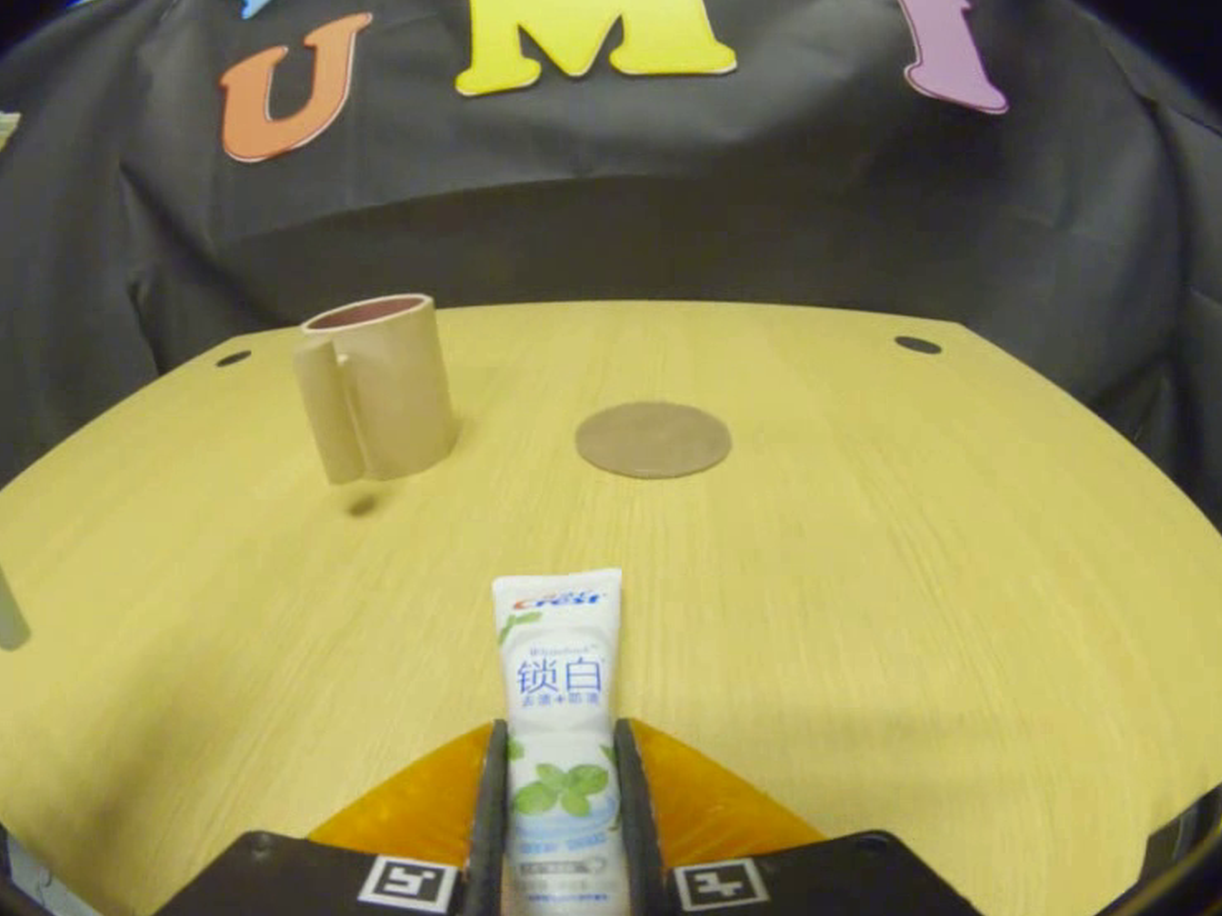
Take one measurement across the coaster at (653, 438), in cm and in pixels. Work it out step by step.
Actual span: about 9.5 cm
Edge pixels: (576, 439), (731, 439)
Apparent span = 731 - 576 = 155 px
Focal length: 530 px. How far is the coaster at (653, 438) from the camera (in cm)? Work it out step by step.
Depth = focal length * actual span / apparent span = 530 * 9.5 / 155 = 32.5 cm
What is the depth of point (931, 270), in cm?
49.1
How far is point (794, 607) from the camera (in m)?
0.194
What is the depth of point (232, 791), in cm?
12.8
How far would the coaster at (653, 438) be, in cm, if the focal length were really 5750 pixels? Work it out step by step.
Depth = focal length * actual span / apparent span = 5750 * 9.5 / 155 = 352.4 cm
